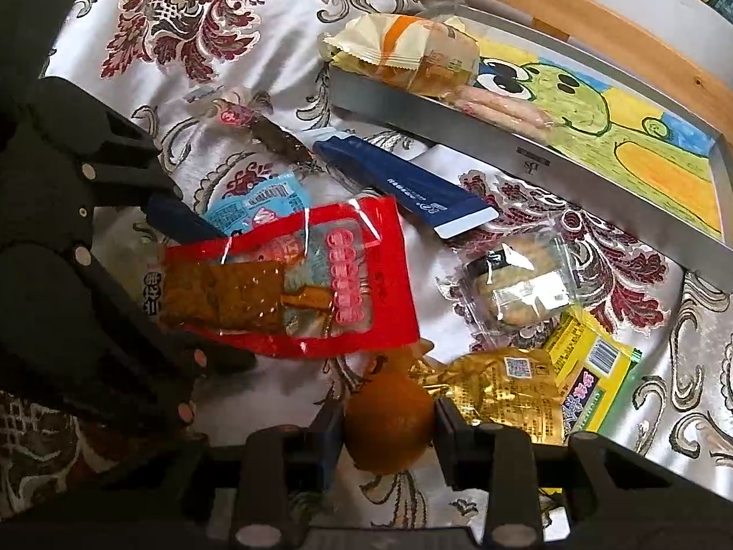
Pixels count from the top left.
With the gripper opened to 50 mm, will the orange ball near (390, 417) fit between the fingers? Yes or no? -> yes
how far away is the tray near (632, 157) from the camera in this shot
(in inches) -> 12.9 in
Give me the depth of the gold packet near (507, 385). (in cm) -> 20.7 cm
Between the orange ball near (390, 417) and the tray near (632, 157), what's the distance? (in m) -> 0.337 m
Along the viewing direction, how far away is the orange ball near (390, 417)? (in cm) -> 13.1 cm
